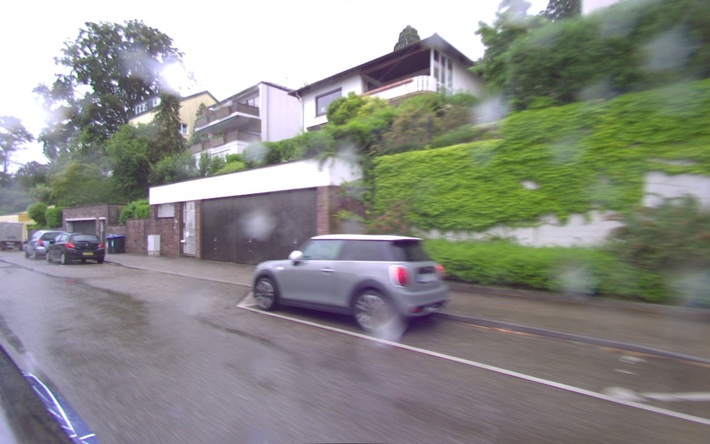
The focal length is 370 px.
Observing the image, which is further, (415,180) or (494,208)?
(415,180)

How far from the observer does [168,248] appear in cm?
1910

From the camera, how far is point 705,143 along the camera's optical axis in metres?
7.20

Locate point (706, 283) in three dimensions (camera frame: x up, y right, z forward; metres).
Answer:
(-0.95, 5.55, 5.75)

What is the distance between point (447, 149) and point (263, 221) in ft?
23.8

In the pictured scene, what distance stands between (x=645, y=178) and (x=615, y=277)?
2709 mm

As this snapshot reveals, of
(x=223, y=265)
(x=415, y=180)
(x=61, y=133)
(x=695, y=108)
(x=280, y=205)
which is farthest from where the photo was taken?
(x=61, y=133)

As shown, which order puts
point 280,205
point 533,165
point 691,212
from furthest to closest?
point 280,205 → point 533,165 → point 691,212

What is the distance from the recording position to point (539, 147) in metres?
9.17

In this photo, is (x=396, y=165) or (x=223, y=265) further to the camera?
(x=223, y=265)

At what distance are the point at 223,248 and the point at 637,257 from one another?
14072 millimetres

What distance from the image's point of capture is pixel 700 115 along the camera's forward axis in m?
7.23

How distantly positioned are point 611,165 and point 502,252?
3.03m

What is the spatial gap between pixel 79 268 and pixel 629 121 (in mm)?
19061

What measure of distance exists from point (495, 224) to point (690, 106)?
4.51 meters

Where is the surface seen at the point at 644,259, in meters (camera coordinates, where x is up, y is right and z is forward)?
(-0.65, 5.15, 6.45)

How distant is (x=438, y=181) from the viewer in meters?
11.0

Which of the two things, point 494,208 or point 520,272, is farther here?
point 494,208

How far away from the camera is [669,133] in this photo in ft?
24.8

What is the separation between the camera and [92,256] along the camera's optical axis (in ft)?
56.5

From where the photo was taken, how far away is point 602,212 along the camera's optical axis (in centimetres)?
837

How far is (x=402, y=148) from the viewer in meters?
12.2

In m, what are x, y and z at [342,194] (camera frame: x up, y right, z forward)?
(0.83, -0.23, 12.02)
